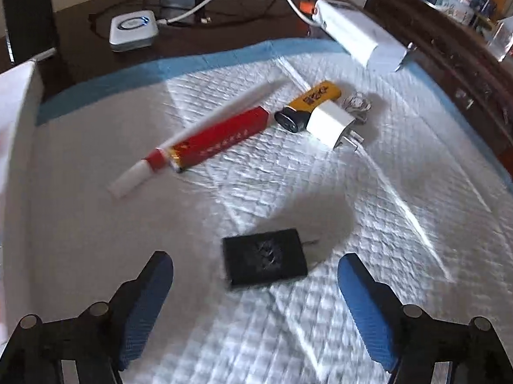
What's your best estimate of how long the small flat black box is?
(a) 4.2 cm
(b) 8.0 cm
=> (a)
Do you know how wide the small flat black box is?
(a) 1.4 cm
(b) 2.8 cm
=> (b)
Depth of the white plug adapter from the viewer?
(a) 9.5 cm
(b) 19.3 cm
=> (b)
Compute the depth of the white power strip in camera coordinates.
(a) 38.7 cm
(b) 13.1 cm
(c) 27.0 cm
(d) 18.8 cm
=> (c)
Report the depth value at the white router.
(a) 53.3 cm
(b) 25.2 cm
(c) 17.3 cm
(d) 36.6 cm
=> (b)
